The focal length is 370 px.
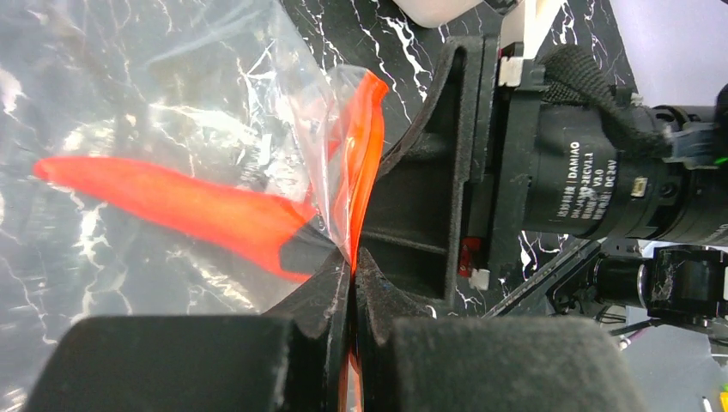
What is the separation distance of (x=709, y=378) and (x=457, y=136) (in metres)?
0.810

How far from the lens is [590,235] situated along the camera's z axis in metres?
0.156

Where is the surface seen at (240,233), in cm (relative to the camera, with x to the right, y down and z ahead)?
(-5.0, 1.0, 16.0)

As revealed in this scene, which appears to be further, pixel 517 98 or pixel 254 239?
pixel 254 239

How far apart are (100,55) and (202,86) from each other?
0.068 meters

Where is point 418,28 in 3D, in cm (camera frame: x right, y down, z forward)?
(6.4, -18.8, 38.4)

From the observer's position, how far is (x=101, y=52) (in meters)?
0.258

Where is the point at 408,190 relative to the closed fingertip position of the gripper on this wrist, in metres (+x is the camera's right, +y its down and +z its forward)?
(0.022, -0.027, 0.001)

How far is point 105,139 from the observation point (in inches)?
10.09

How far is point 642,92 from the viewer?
0.578m

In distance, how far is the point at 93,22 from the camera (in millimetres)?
257

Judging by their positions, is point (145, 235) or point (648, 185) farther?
point (145, 235)

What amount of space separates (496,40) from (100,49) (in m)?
0.272

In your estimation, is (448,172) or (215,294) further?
(215,294)

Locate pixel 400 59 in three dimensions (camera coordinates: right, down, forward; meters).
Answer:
(0.043, -0.151, 0.372)

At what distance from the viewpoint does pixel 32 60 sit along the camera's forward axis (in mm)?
241

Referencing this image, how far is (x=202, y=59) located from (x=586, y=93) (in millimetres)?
267

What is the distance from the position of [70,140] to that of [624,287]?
571mm

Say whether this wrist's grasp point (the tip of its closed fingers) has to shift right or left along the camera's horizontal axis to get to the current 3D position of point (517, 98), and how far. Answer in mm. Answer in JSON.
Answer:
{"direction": "right", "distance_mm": 56}

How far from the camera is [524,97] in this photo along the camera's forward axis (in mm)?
125

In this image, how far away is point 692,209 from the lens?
0.136 m

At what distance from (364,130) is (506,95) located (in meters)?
0.050

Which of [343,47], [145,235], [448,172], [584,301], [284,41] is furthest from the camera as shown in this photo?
[584,301]

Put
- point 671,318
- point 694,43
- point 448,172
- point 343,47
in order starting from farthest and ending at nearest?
1. point 694,43
2. point 671,318
3. point 343,47
4. point 448,172

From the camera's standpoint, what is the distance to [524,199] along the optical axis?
0.444 ft

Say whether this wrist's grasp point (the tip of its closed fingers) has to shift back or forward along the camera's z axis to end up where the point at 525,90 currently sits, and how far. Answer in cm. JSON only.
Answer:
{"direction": "back", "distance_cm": 2.5}

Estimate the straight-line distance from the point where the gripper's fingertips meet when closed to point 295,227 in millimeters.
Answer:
32
